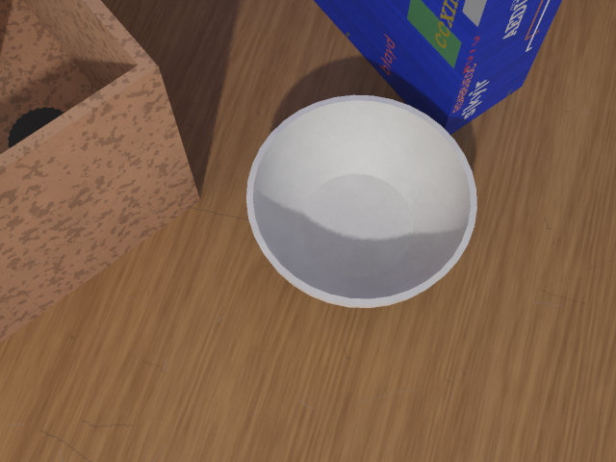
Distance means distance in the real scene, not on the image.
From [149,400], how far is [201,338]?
3.7cm

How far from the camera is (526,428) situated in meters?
0.36

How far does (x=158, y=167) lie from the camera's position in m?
0.34

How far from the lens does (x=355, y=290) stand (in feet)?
1.21

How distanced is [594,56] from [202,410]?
0.28 meters

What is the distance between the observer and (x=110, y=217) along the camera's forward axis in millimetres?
350

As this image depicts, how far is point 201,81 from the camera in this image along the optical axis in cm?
42.6

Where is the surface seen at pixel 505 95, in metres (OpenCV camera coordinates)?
(0.105, -0.072, 0.418)

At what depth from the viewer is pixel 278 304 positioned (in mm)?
379

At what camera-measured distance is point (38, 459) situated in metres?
0.35

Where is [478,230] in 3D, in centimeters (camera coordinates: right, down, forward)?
(8.5, 0.0, 39.3)

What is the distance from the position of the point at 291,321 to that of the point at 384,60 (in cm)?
14.5

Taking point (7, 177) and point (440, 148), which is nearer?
point (7, 177)

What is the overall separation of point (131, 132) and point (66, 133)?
1.28 inches

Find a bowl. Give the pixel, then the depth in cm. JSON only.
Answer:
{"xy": [361, 200], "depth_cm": 39.5}

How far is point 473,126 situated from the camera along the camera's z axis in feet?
1.36

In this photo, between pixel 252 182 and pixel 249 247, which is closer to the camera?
pixel 252 182

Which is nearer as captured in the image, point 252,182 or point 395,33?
point 252,182
